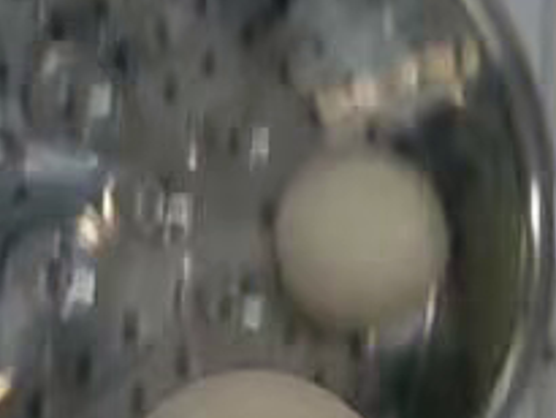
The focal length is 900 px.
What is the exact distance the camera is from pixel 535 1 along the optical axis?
73.7cm

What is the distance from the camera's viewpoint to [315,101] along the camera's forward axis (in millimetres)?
414

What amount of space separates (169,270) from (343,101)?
114mm

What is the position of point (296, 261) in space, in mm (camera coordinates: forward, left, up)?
(370, -7, -22)

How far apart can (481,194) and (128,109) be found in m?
0.150

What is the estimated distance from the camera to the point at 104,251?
1.154ft

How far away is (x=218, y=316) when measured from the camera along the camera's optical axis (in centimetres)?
36.5

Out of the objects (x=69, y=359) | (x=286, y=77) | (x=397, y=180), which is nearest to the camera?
(x=69, y=359)

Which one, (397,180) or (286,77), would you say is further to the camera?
(286,77)

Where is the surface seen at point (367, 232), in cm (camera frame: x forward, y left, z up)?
(36.3, -3.5, -1.0)

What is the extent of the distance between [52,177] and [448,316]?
16.9cm

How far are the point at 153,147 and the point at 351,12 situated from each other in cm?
10.9

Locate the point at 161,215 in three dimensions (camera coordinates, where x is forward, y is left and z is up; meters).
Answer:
(0.367, 0.048, -0.003)

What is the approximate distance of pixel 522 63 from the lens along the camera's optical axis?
386 mm

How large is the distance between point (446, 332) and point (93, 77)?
0.178 meters

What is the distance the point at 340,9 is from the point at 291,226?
0.104 meters

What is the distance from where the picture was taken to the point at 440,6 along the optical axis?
15.50 inches

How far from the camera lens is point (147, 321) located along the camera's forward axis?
13.82 inches

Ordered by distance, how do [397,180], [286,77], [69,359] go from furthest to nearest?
1. [286,77]
2. [397,180]
3. [69,359]

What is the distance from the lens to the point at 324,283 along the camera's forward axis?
14.30 inches

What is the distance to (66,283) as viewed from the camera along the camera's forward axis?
1.117ft

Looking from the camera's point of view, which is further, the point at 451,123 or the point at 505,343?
the point at 451,123
